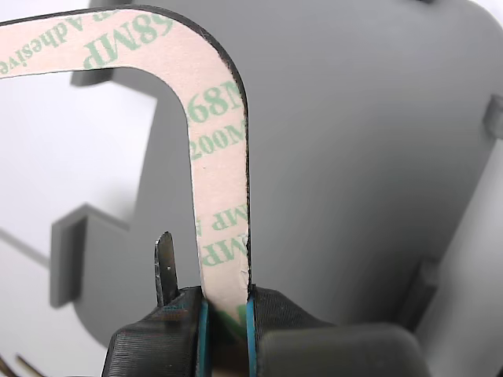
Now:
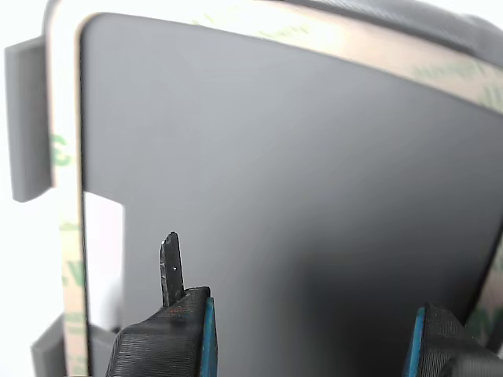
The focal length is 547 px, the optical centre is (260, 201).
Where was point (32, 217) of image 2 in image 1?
[69, 125]
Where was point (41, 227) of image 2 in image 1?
[75, 134]
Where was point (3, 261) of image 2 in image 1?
[36, 169]
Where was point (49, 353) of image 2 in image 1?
[67, 231]
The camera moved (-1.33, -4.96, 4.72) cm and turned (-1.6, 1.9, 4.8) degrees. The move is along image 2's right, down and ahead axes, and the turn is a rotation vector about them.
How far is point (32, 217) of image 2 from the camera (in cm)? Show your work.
In image 1: (69, 125)
Lens distortion: too large to triangulate
Depth ≈ 24.1 cm
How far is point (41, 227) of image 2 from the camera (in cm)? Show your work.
In image 1: (75, 134)
Lens distortion: too large to triangulate
Depth ≈ 24.2 cm
